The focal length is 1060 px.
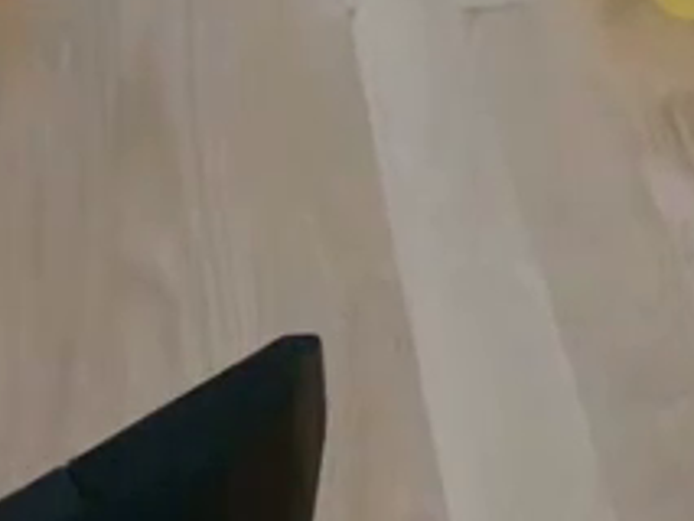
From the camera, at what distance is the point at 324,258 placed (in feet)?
1.19

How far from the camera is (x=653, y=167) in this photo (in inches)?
14.78

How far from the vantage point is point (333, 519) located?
30.8 centimetres

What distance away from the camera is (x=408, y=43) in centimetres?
42.5

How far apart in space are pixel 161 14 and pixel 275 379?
377mm

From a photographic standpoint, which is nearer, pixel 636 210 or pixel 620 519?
pixel 620 519

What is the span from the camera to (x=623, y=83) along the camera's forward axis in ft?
1.32

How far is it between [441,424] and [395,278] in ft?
0.19

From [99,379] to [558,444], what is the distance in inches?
5.62

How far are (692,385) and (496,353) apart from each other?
6.2 centimetres

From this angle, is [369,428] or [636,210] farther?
[636,210]

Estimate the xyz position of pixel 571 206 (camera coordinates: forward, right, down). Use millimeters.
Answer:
(367, 80, -19)

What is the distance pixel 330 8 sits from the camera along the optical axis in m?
0.44

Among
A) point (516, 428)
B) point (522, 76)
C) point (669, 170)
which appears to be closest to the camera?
point (516, 428)

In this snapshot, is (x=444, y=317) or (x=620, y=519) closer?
(x=620, y=519)

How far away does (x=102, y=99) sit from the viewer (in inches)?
16.48

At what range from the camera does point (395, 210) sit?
374 millimetres

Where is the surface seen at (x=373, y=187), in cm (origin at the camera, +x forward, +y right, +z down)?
(38.1, 1.1, -2.7)

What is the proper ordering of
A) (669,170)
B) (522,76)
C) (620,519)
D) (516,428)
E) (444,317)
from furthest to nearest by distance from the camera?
(522,76)
(669,170)
(444,317)
(516,428)
(620,519)

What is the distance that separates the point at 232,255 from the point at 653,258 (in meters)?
0.14

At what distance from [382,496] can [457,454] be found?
25mm

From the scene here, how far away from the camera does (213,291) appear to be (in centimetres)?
36.0

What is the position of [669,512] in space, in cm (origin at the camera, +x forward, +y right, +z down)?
(29.8, 9.3, 7.2)
